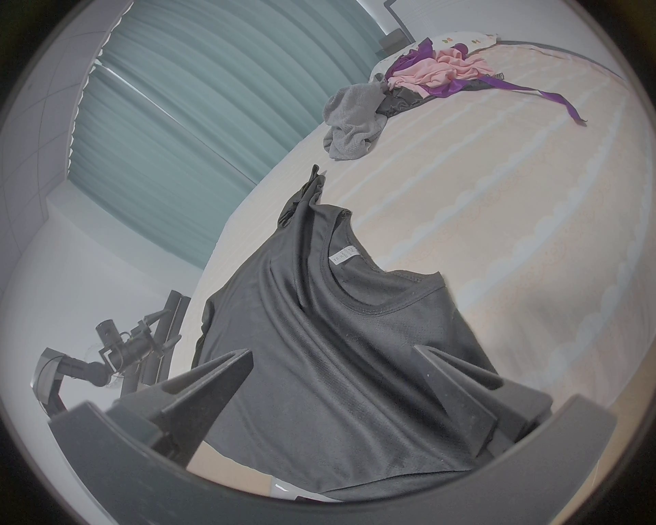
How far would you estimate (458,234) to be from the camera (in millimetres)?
136

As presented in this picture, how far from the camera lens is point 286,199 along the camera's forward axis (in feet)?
1.622

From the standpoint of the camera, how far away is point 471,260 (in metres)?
0.119

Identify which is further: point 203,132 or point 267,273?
point 203,132

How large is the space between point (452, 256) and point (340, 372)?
0.459 feet

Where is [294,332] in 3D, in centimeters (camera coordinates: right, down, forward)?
(-3.9, 8.3, 20.1)

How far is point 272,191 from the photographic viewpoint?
2.284ft

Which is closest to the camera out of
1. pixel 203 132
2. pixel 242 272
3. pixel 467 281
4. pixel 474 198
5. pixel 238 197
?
pixel 467 281

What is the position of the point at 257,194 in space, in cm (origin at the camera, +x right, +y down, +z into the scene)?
(-42.0, -40.6, 97.4)

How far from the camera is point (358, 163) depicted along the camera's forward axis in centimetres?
31.8

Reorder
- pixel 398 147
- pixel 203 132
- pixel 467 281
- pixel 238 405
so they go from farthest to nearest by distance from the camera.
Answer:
pixel 203 132 → pixel 398 147 → pixel 238 405 → pixel 467 281

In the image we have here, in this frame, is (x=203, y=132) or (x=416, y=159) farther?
(x=203, y=132)

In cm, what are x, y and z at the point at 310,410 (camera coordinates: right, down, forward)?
(-1.6, 13.6, 13.4)

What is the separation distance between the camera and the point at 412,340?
12.0 centimetres

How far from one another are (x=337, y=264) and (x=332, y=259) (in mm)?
10

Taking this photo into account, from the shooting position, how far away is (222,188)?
152.7 centimetres

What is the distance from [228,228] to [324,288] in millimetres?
1191

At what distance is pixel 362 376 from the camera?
0.420 ft

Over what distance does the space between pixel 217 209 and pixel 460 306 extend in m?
2.137

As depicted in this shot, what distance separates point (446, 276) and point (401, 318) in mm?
50

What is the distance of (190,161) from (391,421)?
207.3 centimetres

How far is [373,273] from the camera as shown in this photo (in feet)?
0.576
